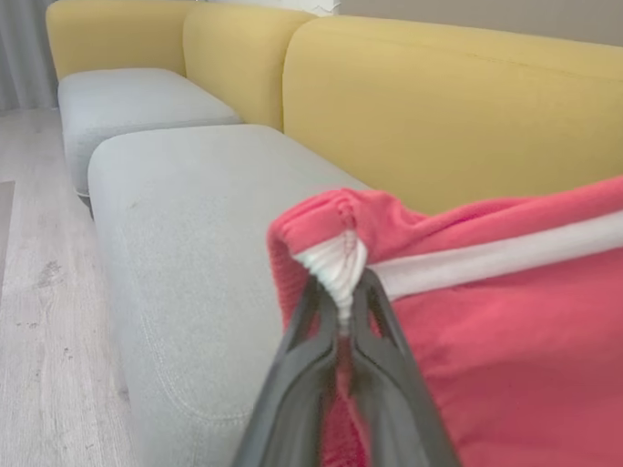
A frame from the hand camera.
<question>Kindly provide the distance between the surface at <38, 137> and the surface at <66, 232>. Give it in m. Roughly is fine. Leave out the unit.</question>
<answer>1.24</answer>
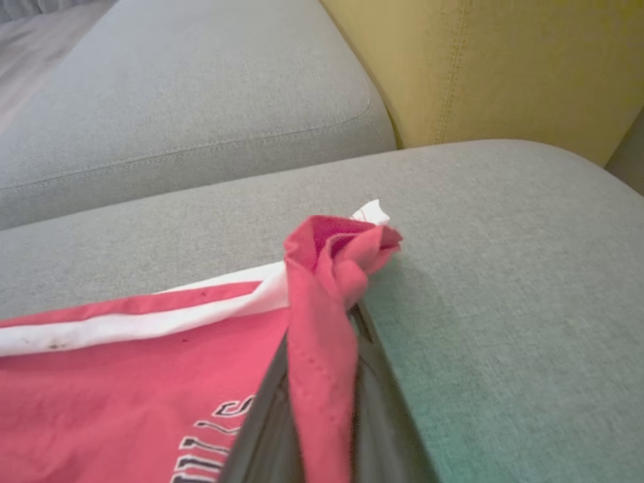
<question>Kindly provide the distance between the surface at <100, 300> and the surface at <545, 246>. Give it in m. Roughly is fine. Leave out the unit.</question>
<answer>0.27</answer>
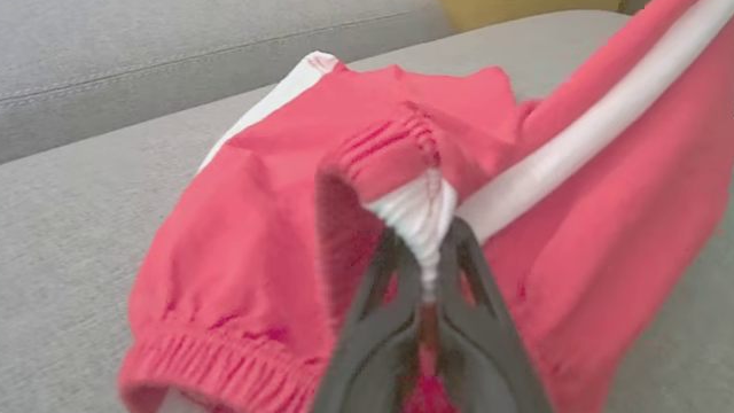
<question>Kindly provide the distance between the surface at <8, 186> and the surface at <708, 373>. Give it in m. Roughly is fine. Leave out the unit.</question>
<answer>0.33</answer>
